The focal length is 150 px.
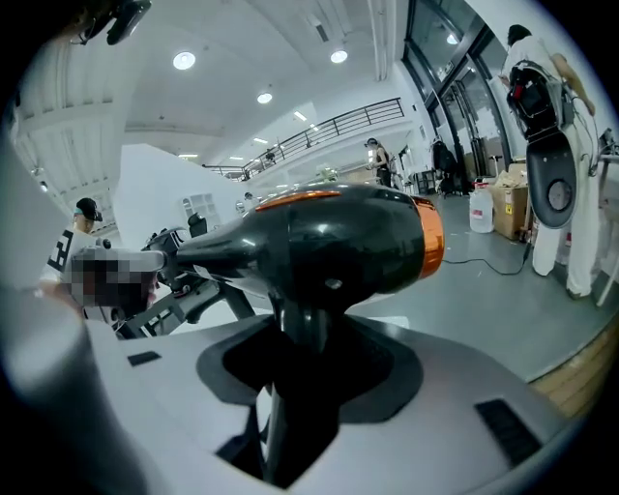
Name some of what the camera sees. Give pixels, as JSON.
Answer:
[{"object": "hair dryer", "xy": [338, 243]}]

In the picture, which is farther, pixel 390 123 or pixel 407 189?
pixel 407 189

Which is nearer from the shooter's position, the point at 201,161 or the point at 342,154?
the point at 342,154

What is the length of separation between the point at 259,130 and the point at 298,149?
2.374 meters

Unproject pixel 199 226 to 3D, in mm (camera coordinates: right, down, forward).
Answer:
(-1769, -243, 2001)

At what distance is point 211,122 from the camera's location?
4.524m

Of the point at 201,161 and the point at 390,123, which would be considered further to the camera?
the point at 201,161

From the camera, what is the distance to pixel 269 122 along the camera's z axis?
5.438 meters

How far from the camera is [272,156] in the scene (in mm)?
6036

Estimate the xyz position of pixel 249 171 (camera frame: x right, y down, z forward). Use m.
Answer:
(-3.159, -3.683, 6.823)

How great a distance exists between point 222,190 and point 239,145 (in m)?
4.089

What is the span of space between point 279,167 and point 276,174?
0.368 metres

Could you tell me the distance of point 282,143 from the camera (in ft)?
18.618

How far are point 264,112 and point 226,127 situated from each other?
76.10 inches

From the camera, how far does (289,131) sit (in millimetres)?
5806

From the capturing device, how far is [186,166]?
3.064 metres

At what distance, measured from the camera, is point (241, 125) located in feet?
17.351

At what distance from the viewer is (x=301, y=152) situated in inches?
209.85
